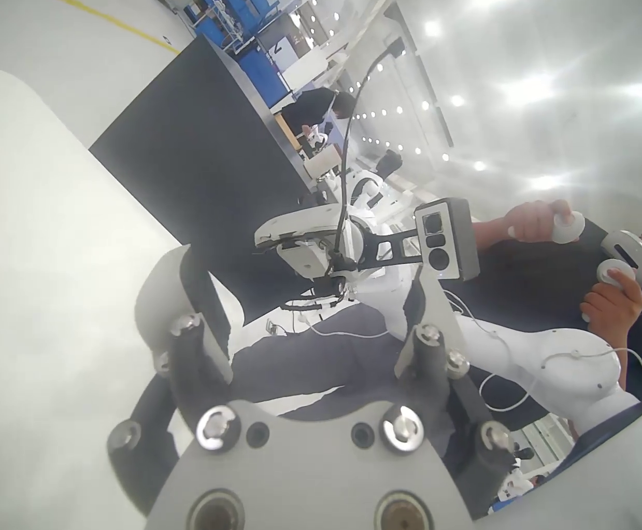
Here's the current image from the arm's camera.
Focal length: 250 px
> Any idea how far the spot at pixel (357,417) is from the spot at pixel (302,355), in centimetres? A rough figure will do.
~60 centimetres
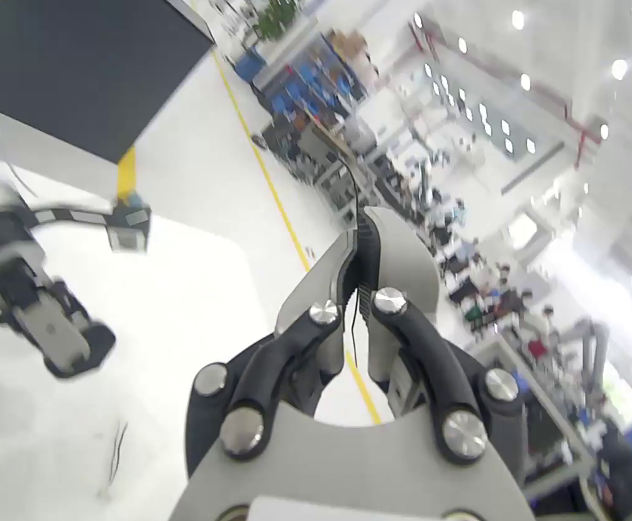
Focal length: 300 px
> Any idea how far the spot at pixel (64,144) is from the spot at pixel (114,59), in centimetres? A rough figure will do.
~58 centimetres
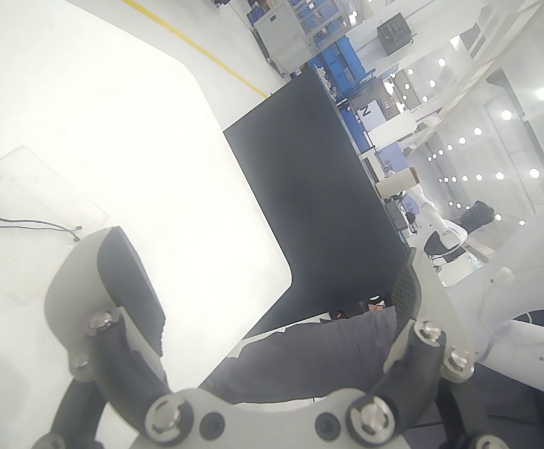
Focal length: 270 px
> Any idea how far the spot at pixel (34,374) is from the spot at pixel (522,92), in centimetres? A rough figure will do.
~675 centimetres
